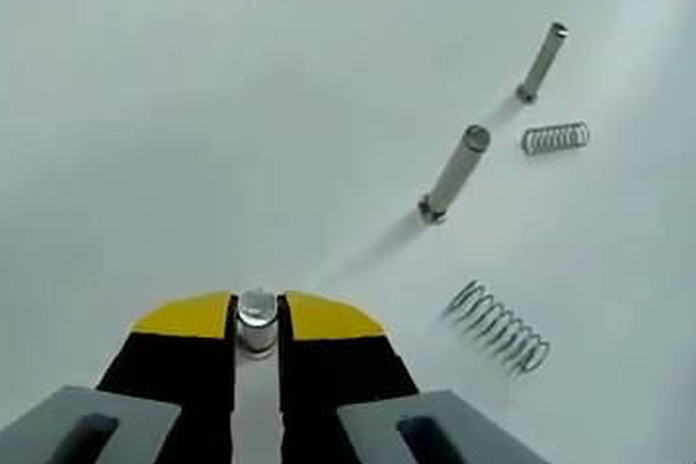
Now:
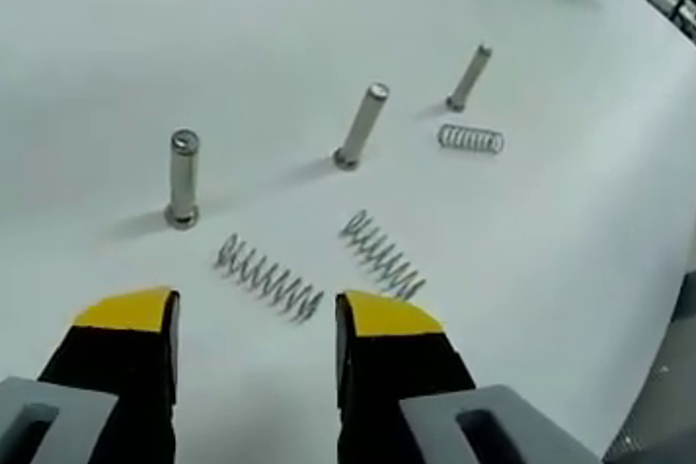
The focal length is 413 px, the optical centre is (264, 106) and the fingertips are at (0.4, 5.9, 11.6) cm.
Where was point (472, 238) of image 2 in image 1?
[582, 268]
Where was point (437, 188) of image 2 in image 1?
[536, 215]
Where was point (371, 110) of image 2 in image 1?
[466, 160]
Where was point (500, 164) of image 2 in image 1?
[589, 161]
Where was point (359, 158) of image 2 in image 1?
[448, 205]
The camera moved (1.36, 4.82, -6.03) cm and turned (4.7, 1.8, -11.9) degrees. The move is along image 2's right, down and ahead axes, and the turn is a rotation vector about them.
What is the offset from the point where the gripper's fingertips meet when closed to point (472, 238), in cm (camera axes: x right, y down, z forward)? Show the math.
In image 1: (582, 268)
Lens distortion: too large to triangulate
Estimated depth ≈ 21.4 cm
Right of the camera ≈ 12.4 cm
Down from the camera ≈ 7.9 cm
Offset = (right, down, depth) - fingertips = (12.4, 7.9, 21.4) - (0.4, 5.9, 11.6) = (12.0, 2.0, 9.8) cm
Between the fingers? no
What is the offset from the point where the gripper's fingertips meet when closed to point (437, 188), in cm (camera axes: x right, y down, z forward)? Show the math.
In image 1: (536, 215)
Lens distortion: too large to triangulate
Estimated depth ≈ 24.0 cm
Right of the camera ≈ 10.9 cm
Down from the camera ≈ 5.1 cm
Offset = (right, down, depth) - fingertips = (10.9, 5.1, 24.0) - (0.4, 5.9, 11.6) = (10.5, -0.8, 12.4) cm
Between the fingers? no
